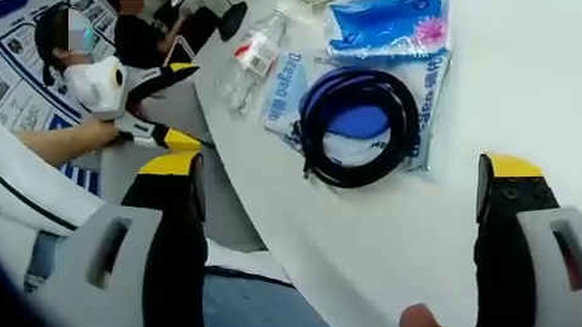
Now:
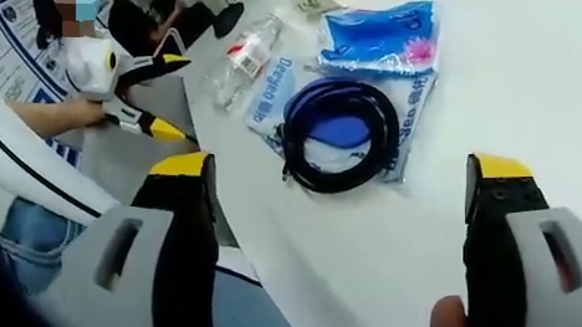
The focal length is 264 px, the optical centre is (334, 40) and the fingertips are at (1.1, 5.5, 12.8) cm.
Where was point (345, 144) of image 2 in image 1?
[365, 135]
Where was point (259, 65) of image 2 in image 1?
[268, 63]
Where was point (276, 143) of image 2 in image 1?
[295, 141]
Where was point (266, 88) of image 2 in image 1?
[278, 86]
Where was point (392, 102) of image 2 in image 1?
[408, 87]
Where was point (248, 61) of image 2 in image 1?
[257, 60]
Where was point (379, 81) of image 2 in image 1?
[393, 66]
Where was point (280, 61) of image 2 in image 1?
[289, 57]
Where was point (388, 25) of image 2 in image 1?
[395, 7]
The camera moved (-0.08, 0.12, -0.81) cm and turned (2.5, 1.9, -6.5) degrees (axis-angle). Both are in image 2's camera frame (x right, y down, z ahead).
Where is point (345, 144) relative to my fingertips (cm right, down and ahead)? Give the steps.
Match in image 1: (365, 135)
Lens distortion: small
With the camera's turn undone = (365, 135) rotated by (-2.5, -1.9, 6.5) degrees = (345, 150)
Shift in y = 150 - 144 = 6 px, too small to triangulate
Estimated depth ≈ 22.5 cm
Right of the camera ≈ 1.0 cm
Down from the camera ≈ 9.5 cm
Offset = (right, down, depth) - fingertips = (1.0, 9.5, 22.5) - (1.1, 5.5, 12.8) = (-0.1, 4.0, 9.7) cm
Between the fingers? no
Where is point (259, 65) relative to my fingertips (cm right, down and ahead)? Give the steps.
Match in image 1: (268, 63)
Lens distortion: small
With the camera's turn undone = (268, 63) rotated by (-2.5, -1.9, 6.5) degrees = (255, 67)
Shift in x = 255 - 259 = -4 px, too small to triangulate
Estimated depth ≈ 36.8 cm
Right of the camera ≈ -10.8 cm
Down from the camera ≈ 3.6 cm
Offset = (right, down, depth) - fingertips = (-10.8, 3.6, 36.8) - (1.1, 5.5, 12.8) = (-11.9, -1.9, 24.0) cm
Between the fingers? no
